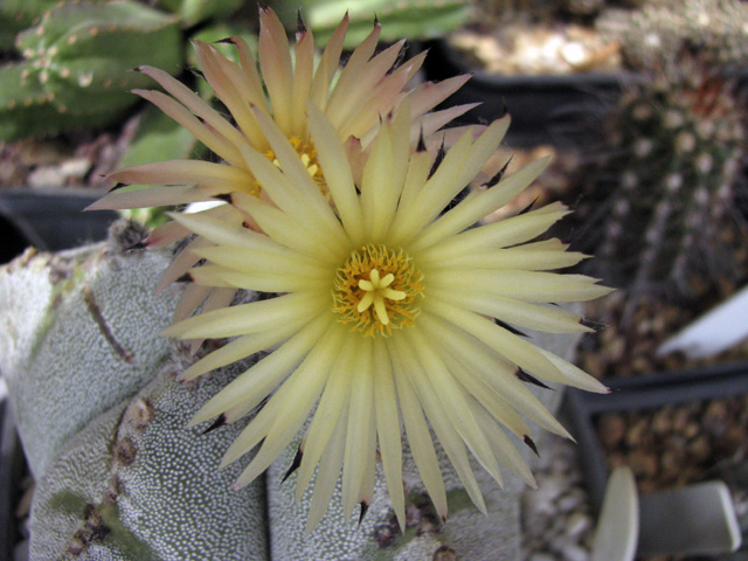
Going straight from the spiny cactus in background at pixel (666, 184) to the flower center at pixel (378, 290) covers 11.7 cm.
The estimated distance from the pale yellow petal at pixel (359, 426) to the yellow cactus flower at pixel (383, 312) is 1.6 cm.
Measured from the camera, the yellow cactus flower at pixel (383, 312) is 12.8 cm away.
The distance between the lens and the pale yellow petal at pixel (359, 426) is 12.3 cm.
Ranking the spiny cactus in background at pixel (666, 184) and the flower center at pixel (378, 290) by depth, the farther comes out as the spiny cactus in background.
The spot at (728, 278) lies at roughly 29.1 cm from the camera.
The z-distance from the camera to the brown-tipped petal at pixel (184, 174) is 12.2 cm.
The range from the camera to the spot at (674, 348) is 27.1 cm.
